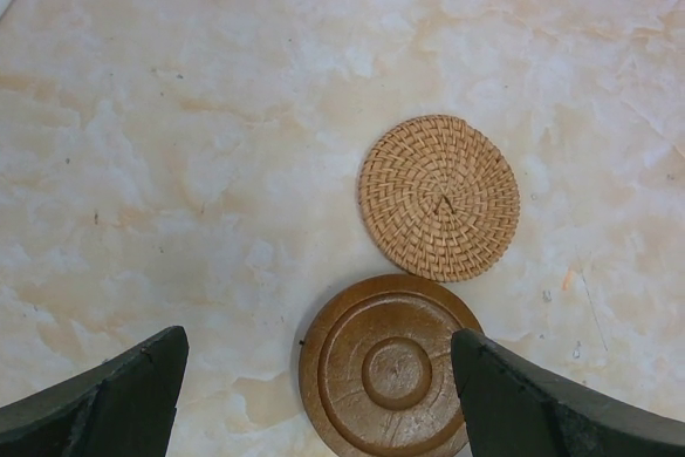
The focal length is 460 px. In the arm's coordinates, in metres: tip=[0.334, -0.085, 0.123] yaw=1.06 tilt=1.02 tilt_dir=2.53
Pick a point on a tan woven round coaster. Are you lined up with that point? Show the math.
Tan woven round coaster: at (439, 190)
Where the gripper would land, going straight down: (291, 343)
Offset right in the image ≈ 0.086 m
Offset up in the image ≈ 0.088 m
Image right, in the arm's axes = (cos(yaw), sin(yaw)) = (cos(1.06), sin(1.06)) = (0.489, 0.872)
Image up, in the arm's axes = (-sin(yaw), cos(yaw)) = (-0.872, 0.489)
Move = offset right * image right + offset up * image up = 0.086 * (0.489, 0.872) + 0.088 * (-0.872, 0.489) = (-0.035, 0.118) m
Goal = tip + move = (0.334, -0.085) + (-0.035, 0.118) = (0.299, 0.033) m
Length of the move = sqrt((-0.035)^2 + 0.118^2) = 0.123 m
Lined up (within 0.02 m)? 0.123 >= 0.02, so no
